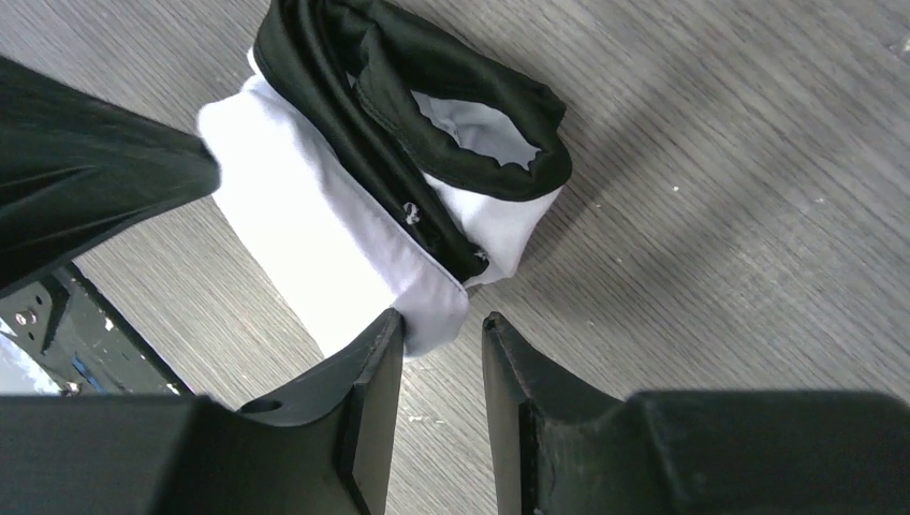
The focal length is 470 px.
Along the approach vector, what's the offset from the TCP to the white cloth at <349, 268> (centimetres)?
0.7
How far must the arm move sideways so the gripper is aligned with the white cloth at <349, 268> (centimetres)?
left: 2.7
